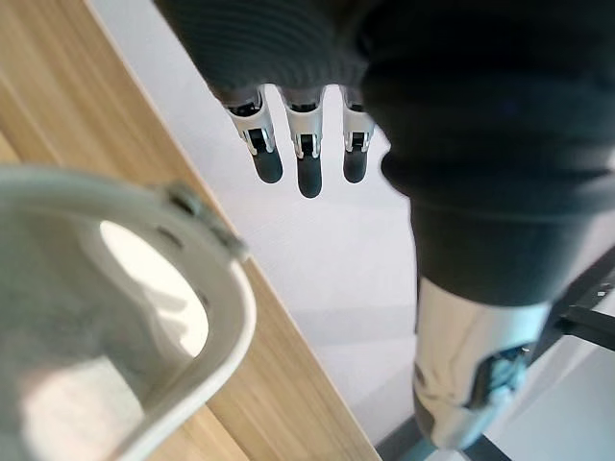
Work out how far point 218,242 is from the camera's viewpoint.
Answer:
113mm.
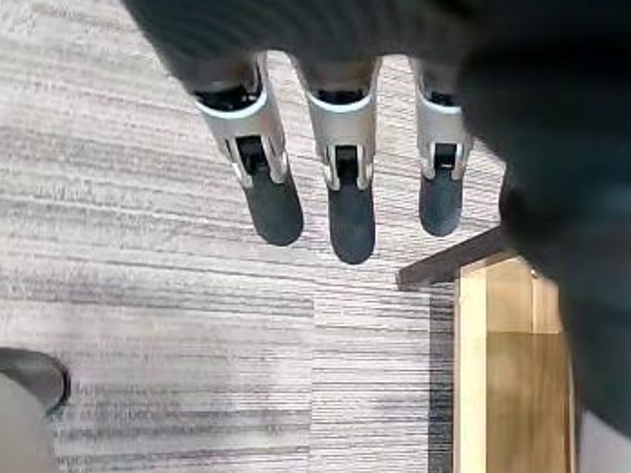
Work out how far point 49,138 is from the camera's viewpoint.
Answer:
537mm.
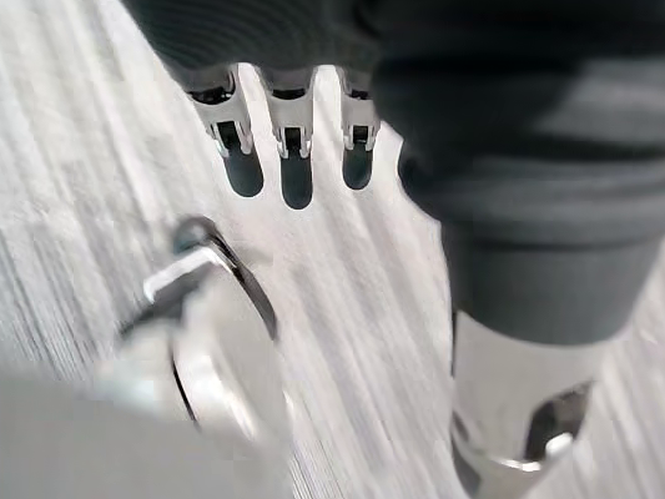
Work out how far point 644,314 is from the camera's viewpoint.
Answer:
645mm.
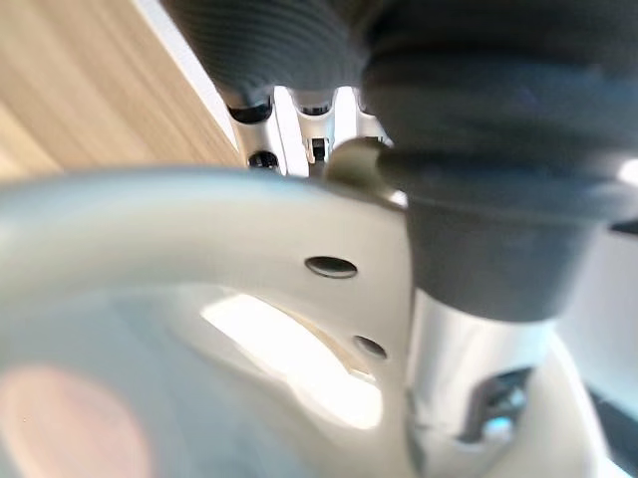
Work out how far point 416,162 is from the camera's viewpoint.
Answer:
48mm.
